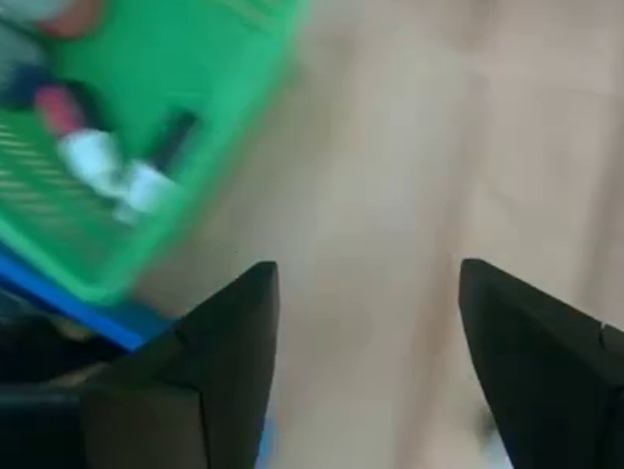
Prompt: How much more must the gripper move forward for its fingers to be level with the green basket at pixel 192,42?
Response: 4.7 inches

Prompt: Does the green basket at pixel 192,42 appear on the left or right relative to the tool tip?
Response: left

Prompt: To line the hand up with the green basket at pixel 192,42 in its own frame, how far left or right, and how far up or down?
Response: 2.4 inches left / 1.6 inches up

